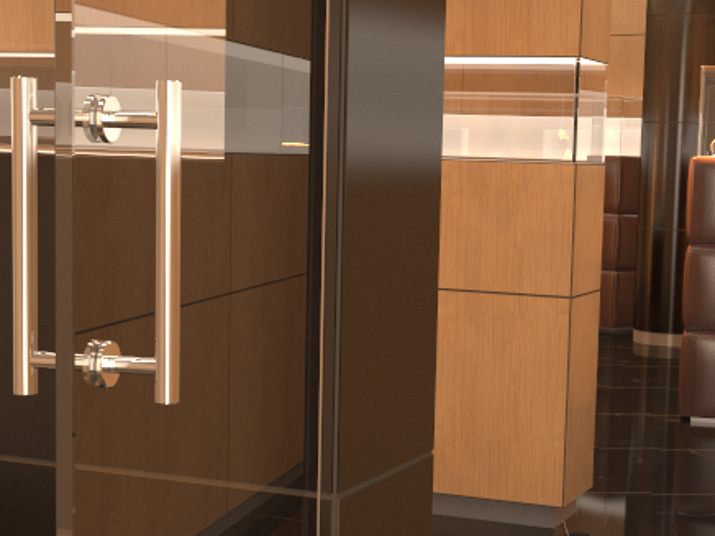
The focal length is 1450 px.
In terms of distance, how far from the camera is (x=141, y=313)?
1.57 meters

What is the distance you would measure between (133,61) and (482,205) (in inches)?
167

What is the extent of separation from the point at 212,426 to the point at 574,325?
156 inches

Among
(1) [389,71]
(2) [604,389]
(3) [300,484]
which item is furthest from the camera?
(2) [604,389]

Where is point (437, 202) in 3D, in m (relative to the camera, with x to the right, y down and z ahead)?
(0.14, -0.12, 2.58)

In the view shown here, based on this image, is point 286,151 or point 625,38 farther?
point 625,38

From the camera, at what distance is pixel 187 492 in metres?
1.72

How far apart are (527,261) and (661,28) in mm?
6189

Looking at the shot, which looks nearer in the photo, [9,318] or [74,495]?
[74,495]

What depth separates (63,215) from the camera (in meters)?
1.41

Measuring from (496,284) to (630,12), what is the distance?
804 cm

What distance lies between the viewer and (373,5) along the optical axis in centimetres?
230

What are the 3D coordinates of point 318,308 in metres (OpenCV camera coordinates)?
(-0.06, 0.06, 2.23)

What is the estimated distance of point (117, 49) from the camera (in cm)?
149

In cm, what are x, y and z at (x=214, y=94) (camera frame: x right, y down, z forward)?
(-17, -21, 176)

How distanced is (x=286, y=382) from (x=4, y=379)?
2.18 feet

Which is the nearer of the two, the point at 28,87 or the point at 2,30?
the point at 28,87

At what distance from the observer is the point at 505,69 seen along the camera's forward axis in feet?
18.5

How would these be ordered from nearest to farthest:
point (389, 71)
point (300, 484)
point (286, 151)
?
1. point (286, 151)
2. point (300, 484)
3. point (389, 71)

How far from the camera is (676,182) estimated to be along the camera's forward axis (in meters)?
11.3

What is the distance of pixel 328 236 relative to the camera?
7.37 ft

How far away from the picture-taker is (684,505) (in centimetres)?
611

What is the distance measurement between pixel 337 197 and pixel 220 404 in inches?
20.4
